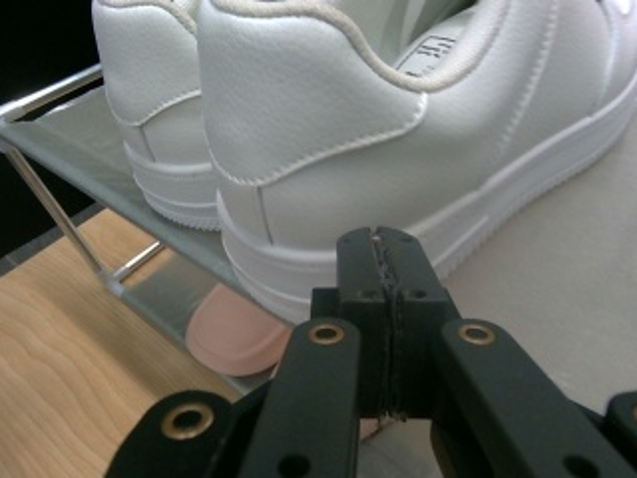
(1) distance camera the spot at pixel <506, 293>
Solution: 16.1 centimetres
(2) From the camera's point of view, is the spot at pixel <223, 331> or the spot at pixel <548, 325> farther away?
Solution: the spot at pixel <223, 331>
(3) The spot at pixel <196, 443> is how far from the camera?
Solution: 5.3 centimetres
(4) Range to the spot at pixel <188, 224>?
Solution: 19.6 centimetres
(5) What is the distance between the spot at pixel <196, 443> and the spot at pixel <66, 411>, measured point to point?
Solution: 37.3 centimetres
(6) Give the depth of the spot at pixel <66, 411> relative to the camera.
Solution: 35.4 centimetres
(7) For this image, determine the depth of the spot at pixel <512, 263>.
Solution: 17.0 centimetres
